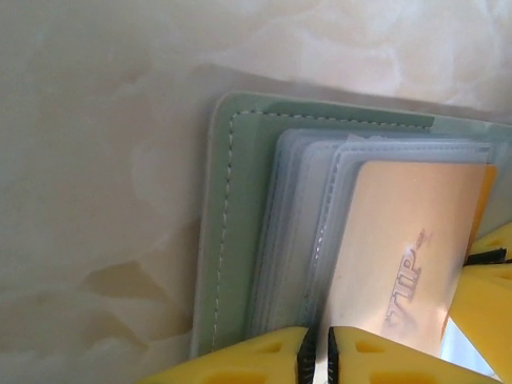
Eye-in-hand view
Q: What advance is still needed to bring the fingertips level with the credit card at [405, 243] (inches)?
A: The credit card at [405, 243] is 0.7 inches ahead.
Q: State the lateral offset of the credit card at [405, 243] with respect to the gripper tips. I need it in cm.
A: It's 2.2 centimeters right.
